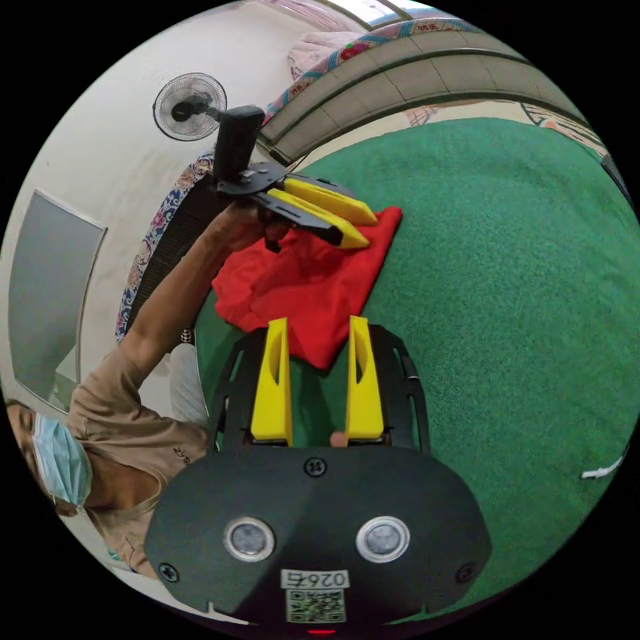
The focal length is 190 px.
| pixel (361, 171) camera depth (centimeters) | 28.9 |
| pixel (482, 335)–pixel (459, 417) distance (centimeters) | 6.4 |
| camera-to-pixel (427, 245) distance (centimeters) | 16.5 |
| pixel (406, 299) camera depth (centimeters) | 16.6 |
